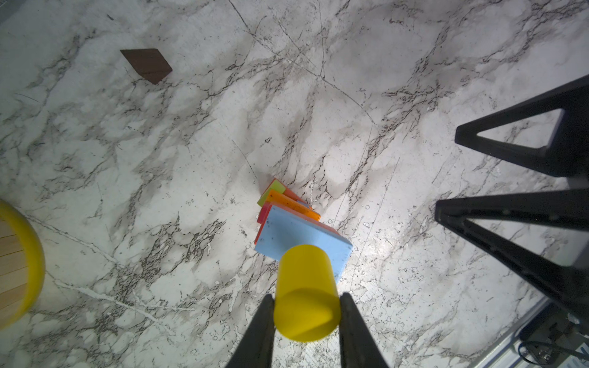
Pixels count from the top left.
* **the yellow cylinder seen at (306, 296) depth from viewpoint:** 86mm.
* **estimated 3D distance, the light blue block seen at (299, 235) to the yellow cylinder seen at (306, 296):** 50mm.
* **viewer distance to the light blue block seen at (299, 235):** 134mm.
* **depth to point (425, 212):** 282mm.
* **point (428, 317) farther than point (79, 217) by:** 43mm.
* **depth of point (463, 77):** 273mm.
